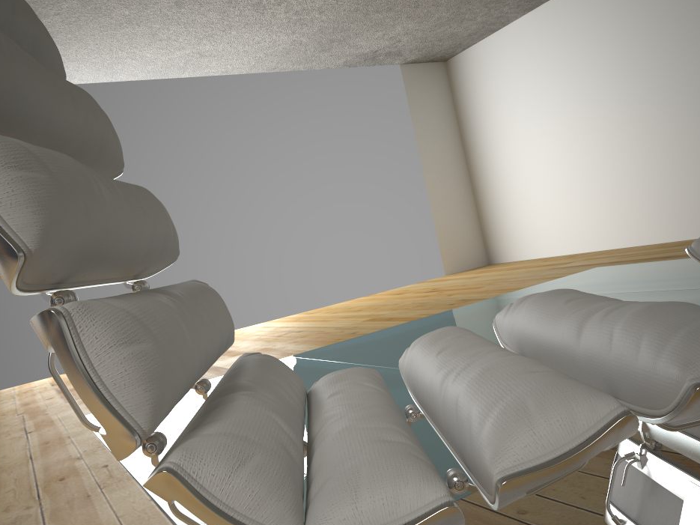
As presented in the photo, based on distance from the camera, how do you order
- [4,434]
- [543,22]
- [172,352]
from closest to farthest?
1. [172,352]
2. [4,434]
3. [543,22]

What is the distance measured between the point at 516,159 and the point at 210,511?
6.98 meters

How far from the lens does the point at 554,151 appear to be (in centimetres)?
661

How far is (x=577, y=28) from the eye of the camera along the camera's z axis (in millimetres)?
6066

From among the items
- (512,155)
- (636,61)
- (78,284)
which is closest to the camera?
(78,284)

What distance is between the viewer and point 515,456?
0.52 metres

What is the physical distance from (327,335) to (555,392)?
383cm

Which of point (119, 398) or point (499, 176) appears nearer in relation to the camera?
point (119, 398)

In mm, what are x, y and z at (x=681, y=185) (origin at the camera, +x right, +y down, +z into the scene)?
(2761, -642, 5501)

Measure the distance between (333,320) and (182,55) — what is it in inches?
104

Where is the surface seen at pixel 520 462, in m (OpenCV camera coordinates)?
(0.13, 0.15, 0.52)

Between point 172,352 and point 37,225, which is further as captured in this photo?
point 172,352

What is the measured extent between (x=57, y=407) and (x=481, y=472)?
3663 mm

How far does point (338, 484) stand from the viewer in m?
0.54

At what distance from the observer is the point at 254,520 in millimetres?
503

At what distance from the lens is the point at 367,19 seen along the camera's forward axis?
5722 mm

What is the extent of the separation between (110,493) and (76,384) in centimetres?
152

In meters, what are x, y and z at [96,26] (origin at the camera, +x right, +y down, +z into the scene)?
(-1.81, -1.68, 4.69)

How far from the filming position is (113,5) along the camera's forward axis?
173 inches

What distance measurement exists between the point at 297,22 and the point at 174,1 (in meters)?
1.21

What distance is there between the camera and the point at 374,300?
20.4ft

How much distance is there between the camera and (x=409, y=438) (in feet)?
2.02

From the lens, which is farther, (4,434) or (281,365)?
(4,434)
